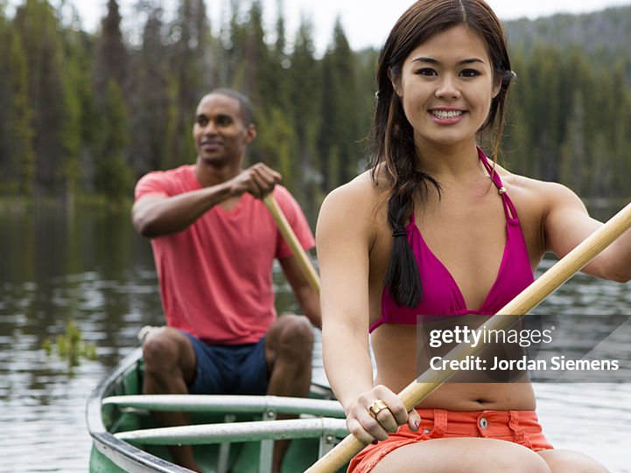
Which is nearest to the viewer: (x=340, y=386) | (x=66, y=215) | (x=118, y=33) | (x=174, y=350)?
(x=340, y=386)

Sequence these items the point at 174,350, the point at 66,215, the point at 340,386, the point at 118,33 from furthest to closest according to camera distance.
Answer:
the point at 118,33 → the point at 66,215 → the point at 174,350 → the point at 340,386

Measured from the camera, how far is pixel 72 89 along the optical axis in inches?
2624

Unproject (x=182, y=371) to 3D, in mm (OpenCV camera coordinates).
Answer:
(-717, 727, 5665)

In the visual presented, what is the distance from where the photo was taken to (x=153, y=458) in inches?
168

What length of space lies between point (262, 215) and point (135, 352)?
1.30 metres

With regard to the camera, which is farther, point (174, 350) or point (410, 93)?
point (174, 350)

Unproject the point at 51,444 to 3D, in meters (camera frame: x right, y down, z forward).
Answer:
(-1.98, 1.56, 7.87)

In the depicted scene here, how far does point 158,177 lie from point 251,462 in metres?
1.74

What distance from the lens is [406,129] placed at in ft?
9.58

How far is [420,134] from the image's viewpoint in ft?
9.31

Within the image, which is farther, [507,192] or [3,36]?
[3,36]

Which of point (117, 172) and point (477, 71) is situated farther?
point (117, 172)

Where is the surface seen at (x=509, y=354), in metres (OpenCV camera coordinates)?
(0.52, 0.31, 2.78)

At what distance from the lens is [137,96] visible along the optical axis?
71034 millimetres

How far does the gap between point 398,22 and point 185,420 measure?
3.44m

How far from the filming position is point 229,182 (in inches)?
222

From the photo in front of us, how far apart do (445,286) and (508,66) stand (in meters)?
0.65

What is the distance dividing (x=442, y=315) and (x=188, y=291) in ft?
11.1

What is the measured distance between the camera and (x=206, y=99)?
6.39 metres

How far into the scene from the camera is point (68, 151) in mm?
63077

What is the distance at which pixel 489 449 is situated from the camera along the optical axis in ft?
8.25

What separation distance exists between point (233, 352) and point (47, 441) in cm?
277
